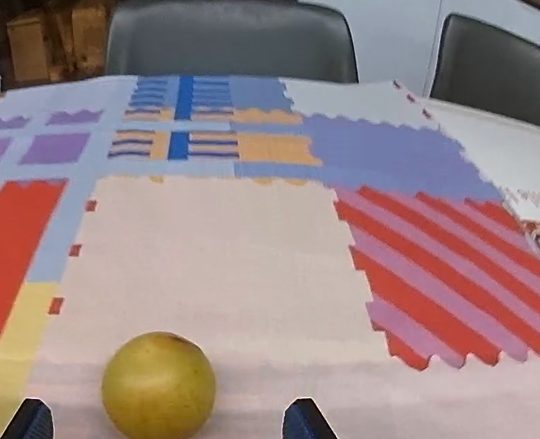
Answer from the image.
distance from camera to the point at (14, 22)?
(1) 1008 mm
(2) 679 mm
1
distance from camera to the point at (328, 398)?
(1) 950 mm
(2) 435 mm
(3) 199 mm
3
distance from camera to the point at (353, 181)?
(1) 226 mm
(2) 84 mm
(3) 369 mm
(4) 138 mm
3
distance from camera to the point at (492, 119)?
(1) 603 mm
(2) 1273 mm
1
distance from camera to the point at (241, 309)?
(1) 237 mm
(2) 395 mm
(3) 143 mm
1
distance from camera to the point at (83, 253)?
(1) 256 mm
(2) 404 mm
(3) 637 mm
1
